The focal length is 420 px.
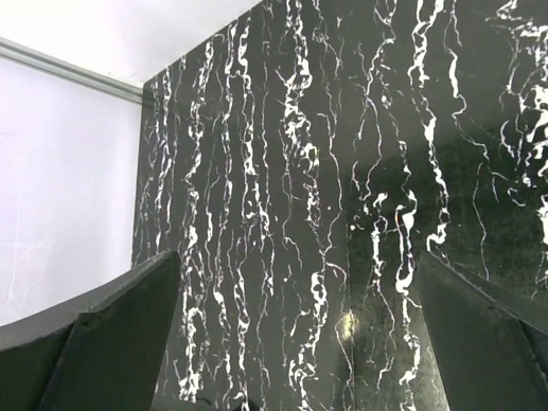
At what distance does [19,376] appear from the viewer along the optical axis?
0.221 ft

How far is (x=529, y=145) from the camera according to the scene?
399 millimetres

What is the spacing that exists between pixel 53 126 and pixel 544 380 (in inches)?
40.36

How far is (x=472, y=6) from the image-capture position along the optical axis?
46.4 centimetres

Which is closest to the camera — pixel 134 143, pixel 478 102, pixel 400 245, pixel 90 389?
pixel 90 389

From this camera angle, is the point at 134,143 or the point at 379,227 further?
the point at 134,143

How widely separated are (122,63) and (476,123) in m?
0.801

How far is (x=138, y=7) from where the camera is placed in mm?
778

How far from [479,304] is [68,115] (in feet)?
3.346

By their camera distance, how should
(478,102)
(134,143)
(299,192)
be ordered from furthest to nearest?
(134,143) → (299,192) → (478,102)

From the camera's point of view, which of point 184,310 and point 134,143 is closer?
point 184,310

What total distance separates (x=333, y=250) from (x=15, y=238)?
25.89 inches

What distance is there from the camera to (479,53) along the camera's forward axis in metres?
0.449

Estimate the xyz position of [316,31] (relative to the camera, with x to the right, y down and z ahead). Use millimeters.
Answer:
(67, -272, 642)

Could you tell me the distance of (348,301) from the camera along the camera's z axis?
1.723 ft

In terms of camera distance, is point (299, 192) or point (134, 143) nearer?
point (299, 192)

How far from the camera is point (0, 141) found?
0.853 metres

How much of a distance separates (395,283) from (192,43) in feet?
2.217

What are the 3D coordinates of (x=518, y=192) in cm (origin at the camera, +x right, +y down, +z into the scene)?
(24.7, -1.3, 40.0)

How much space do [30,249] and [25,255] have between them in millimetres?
15

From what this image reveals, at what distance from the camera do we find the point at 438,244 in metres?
0.452

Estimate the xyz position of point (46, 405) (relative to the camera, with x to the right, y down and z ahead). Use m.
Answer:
(-0.039, 0.034, 0.074)

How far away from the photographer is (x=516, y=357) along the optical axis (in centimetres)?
7.8
